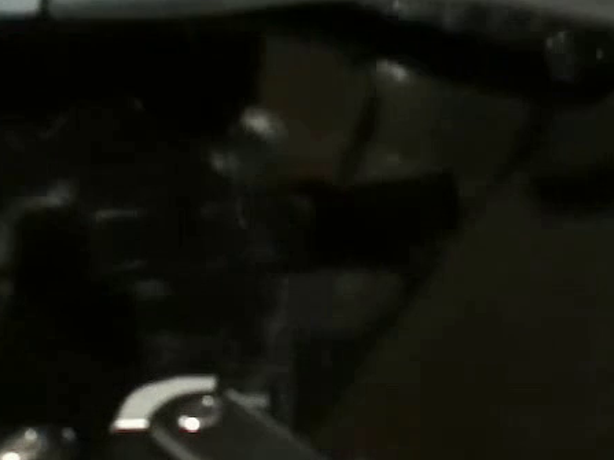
Is pixel (570, 206) less than 20 cm out from the lens? Return JSON.
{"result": false}
Is pixel (529, 331) less than 50 cm out from the lens? Return JSON.
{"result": true}
Is pixel (544, 269) less than 20 cm out from the lens? Return JSON.
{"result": false}
Is pixel (500, 407) less than 40 cm out from the lens? Return JSON.
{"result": true}
Is pixel (254, 295) less than 47 cm out from the lens? Return JSON.
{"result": true}
